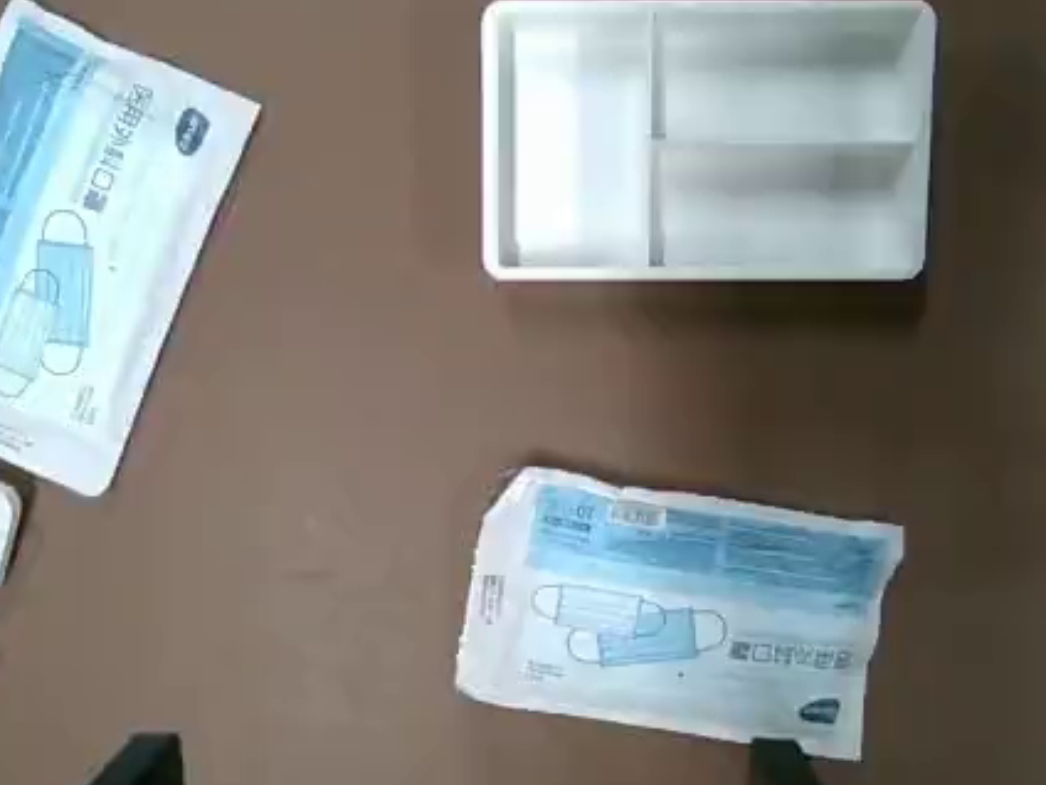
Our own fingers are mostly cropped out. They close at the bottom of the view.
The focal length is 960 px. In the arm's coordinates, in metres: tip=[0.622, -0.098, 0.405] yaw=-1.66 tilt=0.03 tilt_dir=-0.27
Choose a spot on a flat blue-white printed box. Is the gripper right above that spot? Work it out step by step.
Flat blue-white printed box: at (684, 610)
Where the gripper would land: (516, 458)
Offset right in the image: about 0.096 m
Offset up in the image: about -0.087 m
Image right, in the arm's axes = (cos(yaw), sin(yaw)) = (cos(-1.66), sin(-1.66)) = (-0.089, -0.996)
Image up, in the arm's axes = (-sin(yaw), cos(yaw)) = (0.996, -0.089)
Move = offset right * image right + offset up * image up = 0.096 * (-0.089, -0.996) + (-0.087) * (0.996, -0.089) = (-0.095, -0.088) m
New position = tip + move = (0.622, -0.098) + (-0.095, -0.088) = (0.527, -0.186) m
Length of the move = sqrt((-0.095)^2 + (-0.088)^2) = 0.129 m
Lined up (within 0.02 m)? 0.129 >= 0.02, so no
